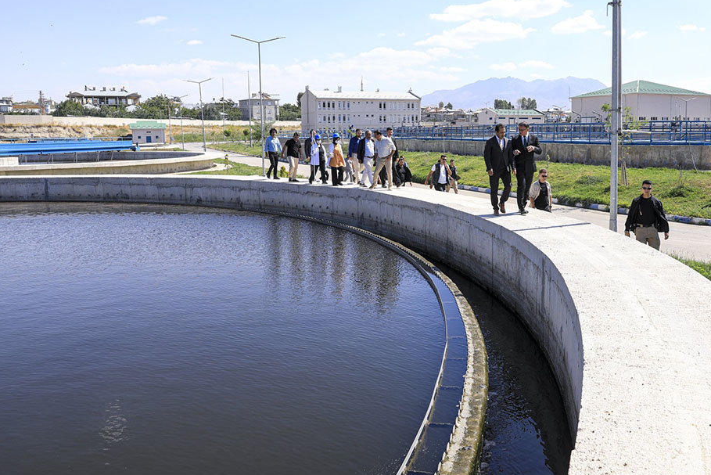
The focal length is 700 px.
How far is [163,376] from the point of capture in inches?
366

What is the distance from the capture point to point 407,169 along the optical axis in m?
23.7

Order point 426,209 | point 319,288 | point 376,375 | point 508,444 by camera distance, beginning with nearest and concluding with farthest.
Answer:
point 508,444
point 376,375
point 319,288
point 426,209

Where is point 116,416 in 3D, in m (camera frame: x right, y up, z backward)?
(-2.74, -2.05, -8.05)

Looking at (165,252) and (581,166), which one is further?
(581,166)

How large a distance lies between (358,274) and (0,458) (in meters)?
9.38

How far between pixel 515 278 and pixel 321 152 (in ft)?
42.3

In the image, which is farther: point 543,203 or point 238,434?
point 543,203

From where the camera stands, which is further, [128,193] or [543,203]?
[128,193]

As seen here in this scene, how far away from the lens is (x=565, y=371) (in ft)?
27.3

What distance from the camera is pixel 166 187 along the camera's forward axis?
30577 mm

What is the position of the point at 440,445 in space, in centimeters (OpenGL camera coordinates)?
(88, -215, -724)

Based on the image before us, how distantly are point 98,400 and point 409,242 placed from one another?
1183 centimetres

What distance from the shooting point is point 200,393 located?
8.68 m

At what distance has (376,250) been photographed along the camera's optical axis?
18604 millimetres

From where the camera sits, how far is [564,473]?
6873mm

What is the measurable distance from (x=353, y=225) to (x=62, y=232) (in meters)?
9.15

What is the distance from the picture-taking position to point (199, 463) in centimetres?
696

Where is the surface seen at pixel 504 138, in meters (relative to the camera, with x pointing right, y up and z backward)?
(3.02, 1.99, -14.15)

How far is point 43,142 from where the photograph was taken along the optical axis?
67.6m

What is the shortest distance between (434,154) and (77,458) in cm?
4143

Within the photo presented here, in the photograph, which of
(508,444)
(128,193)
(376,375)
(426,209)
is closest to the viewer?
(508,444)

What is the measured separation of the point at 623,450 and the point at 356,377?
193 inches
